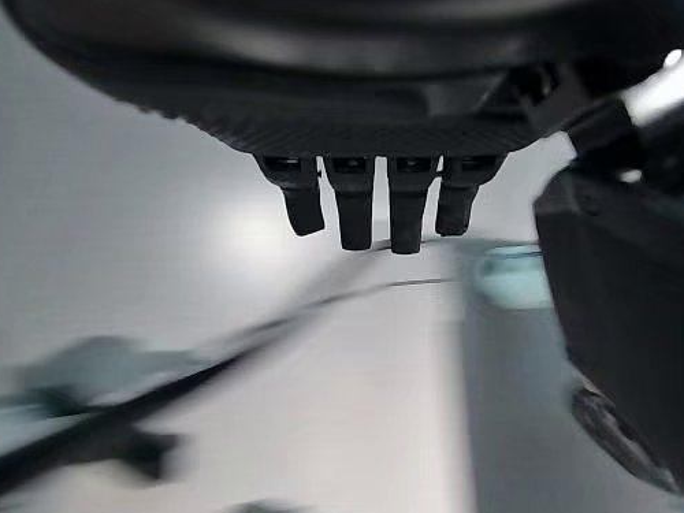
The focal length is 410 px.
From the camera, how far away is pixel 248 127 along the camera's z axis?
0.07 meters

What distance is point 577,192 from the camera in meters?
0.07

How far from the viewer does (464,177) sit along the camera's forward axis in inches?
5.31

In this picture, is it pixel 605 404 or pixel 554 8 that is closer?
pixel 554 8

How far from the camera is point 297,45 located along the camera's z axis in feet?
0.18

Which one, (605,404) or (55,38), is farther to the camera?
(605,404)

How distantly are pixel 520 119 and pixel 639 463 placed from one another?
75 mm

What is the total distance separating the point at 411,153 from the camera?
0.09m

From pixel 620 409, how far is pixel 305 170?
116mm

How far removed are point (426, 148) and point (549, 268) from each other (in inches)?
1.40

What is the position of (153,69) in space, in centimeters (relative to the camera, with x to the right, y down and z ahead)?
(-2.3, -2.3, 5.7)

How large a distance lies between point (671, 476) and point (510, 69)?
0.08 metres

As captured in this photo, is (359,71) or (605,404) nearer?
(359,71)

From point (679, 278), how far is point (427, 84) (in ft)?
0.14

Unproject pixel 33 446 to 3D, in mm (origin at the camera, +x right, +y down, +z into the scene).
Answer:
(-135, 85, 194)

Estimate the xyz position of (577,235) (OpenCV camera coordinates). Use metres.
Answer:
(0.042, -0.004, 0.069)

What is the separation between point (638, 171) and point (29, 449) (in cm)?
23.9

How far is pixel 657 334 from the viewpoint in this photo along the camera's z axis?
61mm

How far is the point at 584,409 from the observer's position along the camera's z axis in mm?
87

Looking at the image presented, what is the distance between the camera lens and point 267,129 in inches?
2.85

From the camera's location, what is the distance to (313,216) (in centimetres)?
17.5
